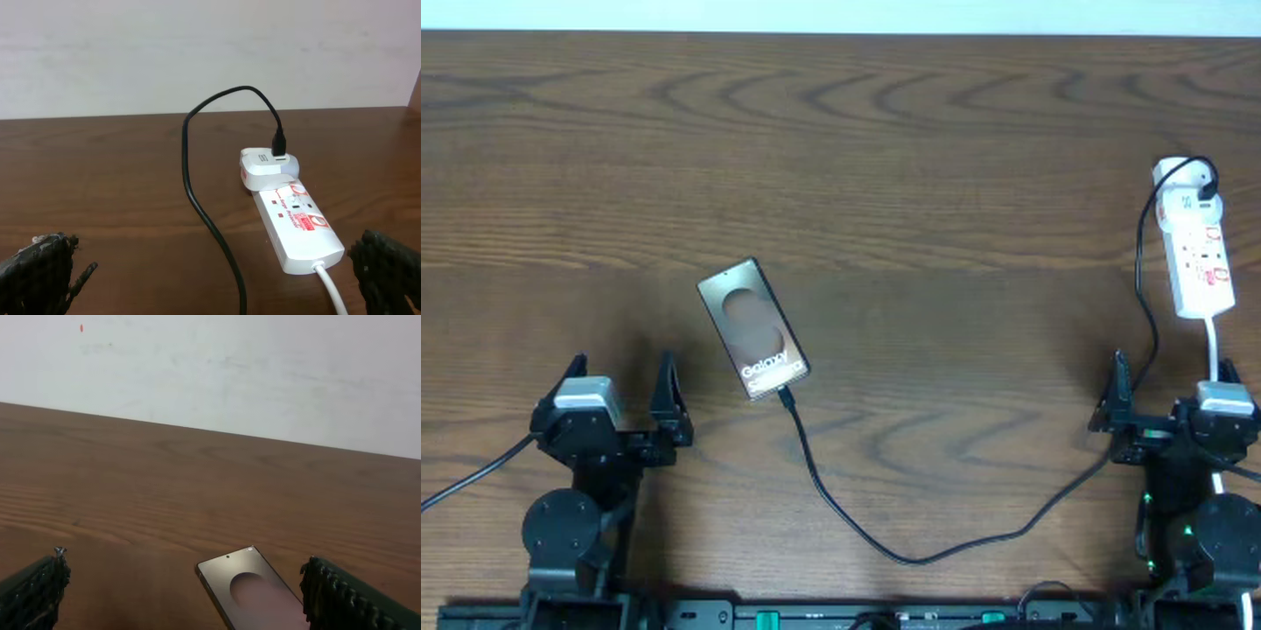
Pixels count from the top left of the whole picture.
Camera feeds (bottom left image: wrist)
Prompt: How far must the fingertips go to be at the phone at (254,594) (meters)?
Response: About 0.211 meters from the phone at (254,594).

